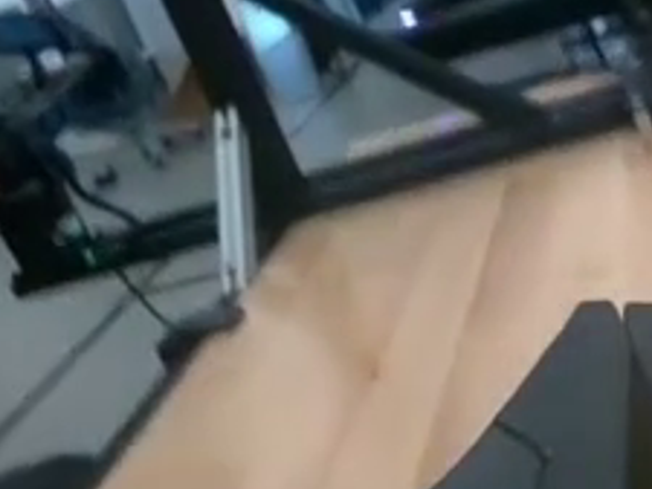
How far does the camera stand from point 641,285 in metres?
0.482

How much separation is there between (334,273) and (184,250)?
21.8 cm

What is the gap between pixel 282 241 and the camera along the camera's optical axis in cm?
78.2

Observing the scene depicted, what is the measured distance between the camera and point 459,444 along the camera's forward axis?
431 millimetres

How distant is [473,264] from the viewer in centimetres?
59.4

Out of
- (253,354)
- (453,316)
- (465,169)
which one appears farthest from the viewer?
(465,169)

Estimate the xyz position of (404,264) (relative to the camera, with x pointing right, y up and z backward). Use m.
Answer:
(0.055, -0.013, -0.641)

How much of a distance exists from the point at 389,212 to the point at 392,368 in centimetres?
24.0

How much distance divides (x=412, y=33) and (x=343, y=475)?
0.733 m

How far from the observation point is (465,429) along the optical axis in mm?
438

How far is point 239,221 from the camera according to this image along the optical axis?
751mm

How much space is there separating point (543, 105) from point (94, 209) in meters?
0.431

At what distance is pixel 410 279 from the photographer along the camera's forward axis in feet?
2.007

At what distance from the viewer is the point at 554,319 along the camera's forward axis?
0.489m

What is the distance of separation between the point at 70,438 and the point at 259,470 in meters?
0.177

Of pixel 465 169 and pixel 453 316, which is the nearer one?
pixel 453 316

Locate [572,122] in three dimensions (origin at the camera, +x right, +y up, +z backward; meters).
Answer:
(0.191, 0.094, -0.705)

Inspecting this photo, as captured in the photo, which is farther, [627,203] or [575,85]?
[575,85]

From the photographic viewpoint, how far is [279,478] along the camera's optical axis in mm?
472

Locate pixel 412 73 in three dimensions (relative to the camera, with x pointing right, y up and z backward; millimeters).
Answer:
(69, 133, -726)

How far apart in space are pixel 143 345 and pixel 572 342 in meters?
0.634

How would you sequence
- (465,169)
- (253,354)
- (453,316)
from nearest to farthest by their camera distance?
(453,316), (253,354), (465,169)
